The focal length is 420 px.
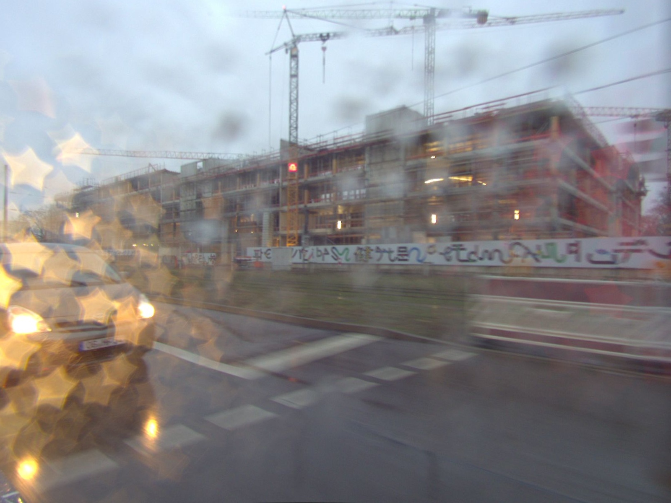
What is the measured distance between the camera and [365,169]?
179 ft

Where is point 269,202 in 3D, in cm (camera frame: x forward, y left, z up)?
(6353, 1009, 725)

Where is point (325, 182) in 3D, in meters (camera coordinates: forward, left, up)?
(59.31, 1.52, 9.45)

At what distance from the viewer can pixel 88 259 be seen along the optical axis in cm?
640

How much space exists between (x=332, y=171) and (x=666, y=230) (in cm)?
5406

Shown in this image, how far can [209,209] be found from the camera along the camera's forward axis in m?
74.1

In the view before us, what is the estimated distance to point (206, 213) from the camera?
254 ft

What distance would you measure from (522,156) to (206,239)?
5514 cm

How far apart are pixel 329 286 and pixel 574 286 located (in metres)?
15.4

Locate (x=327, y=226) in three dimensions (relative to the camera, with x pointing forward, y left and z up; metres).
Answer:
(58.74, 1.14, 3.38)

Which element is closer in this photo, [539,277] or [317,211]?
[539,277]

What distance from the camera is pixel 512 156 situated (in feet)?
148

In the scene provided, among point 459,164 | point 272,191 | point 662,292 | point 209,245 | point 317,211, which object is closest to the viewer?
point 662,292

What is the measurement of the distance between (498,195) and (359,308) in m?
41.6

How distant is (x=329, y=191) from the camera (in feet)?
184

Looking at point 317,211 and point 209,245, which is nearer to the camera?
point 317,211

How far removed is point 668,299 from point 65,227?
32.8 metres

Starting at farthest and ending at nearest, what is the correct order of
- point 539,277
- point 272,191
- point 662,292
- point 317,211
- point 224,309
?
point 272,191 → point 317,211 → point 224,309 → point 539,277 → point 662,292

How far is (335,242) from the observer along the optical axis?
58.1 meters

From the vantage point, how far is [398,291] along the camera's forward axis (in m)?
17.1

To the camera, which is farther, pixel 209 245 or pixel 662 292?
pixel 209 245

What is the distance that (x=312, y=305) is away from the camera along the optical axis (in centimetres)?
1063

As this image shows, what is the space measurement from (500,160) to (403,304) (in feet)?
129
